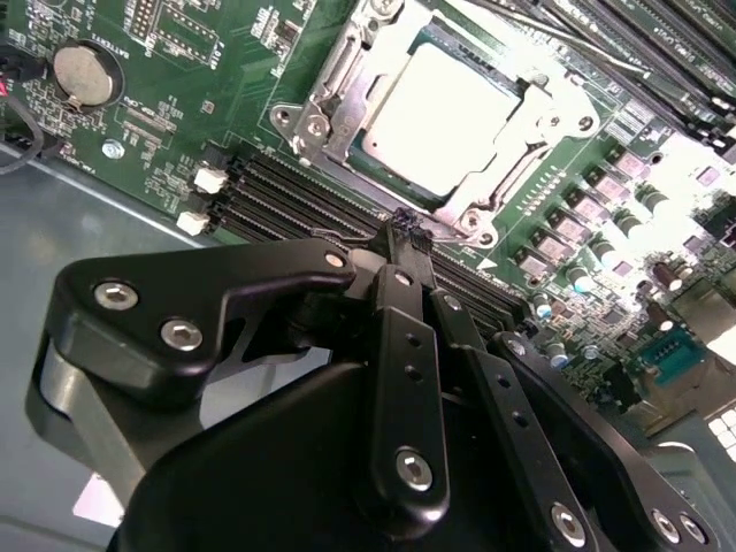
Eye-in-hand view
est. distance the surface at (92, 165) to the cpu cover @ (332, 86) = 4 inches
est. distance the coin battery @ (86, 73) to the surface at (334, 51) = 3 inches
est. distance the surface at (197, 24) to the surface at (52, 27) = 2 inches
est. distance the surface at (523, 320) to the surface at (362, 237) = 3 inches
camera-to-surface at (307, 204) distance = 7 inches
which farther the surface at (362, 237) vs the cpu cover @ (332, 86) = the surface at (362, 237)
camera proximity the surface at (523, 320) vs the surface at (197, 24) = the surface at (197, 24)
